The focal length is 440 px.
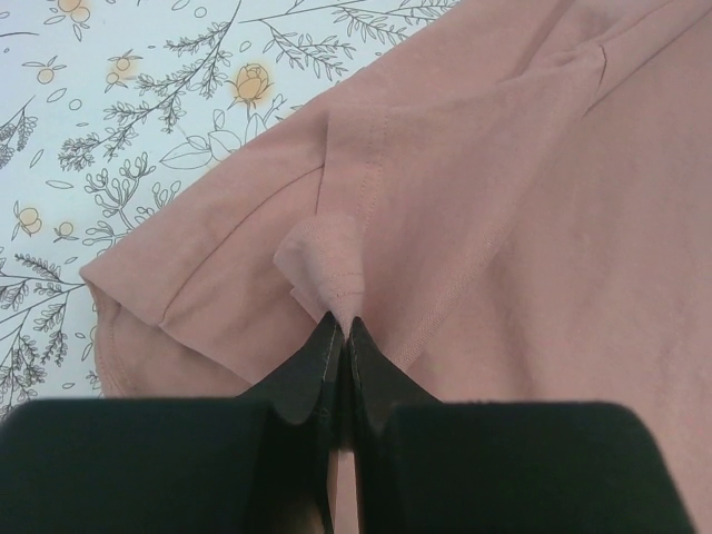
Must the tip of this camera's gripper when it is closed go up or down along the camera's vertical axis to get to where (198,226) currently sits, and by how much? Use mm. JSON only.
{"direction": "up", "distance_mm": 36}

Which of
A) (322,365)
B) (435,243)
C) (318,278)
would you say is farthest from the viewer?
(435,243)

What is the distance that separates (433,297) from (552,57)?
0.128m

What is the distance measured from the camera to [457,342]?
20.1cm

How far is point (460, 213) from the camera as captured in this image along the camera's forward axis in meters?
0.182

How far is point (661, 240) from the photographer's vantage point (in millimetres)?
203

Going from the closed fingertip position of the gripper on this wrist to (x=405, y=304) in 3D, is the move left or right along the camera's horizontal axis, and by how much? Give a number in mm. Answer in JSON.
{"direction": "right", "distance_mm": 26}

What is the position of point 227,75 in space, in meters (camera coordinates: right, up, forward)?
(-0.060, 0.099, 0.219)

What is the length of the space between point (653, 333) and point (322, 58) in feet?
0.676

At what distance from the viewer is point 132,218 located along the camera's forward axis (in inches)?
8.35

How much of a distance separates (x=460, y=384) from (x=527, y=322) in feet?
0.142

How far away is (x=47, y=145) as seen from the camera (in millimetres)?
217

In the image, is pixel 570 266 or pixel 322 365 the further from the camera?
pixel 570 266

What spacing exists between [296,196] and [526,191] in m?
0.097

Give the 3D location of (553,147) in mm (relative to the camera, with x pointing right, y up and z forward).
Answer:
(88, 53, 184)

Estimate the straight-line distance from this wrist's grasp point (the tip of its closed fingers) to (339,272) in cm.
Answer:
2.0

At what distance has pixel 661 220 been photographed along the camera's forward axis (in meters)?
0.204

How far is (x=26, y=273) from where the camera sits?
21.0 centimetres

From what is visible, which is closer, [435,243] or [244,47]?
[435,243]

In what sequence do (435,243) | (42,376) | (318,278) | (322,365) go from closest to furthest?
1. (322,365)
2. (318,278)
3. (435,243)
4. (42,376)

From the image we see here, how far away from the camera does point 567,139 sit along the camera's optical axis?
21.1cm

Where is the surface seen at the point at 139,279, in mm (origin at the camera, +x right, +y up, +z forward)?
(-84, -3, 175)

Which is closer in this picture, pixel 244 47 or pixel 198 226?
pixel 198 226

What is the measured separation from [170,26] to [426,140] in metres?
0.146

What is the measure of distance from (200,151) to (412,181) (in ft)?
0.345

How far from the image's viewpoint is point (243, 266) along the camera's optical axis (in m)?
0.181

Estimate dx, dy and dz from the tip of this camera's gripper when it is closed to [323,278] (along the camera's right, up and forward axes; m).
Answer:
(-0.007, 0.015, 0.010)
